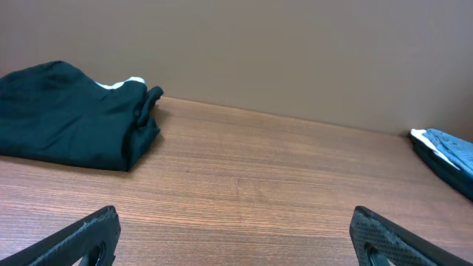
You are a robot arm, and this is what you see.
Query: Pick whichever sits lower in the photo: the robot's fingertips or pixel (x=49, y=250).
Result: pixel (x=49, y=250)
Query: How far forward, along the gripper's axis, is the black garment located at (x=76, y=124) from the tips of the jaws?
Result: about 9.9 in
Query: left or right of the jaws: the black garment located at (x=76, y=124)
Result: left
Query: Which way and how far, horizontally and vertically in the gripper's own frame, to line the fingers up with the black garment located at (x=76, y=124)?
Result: 9.4 in left; 2.8 in down
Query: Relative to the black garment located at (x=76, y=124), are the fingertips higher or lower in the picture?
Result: lower
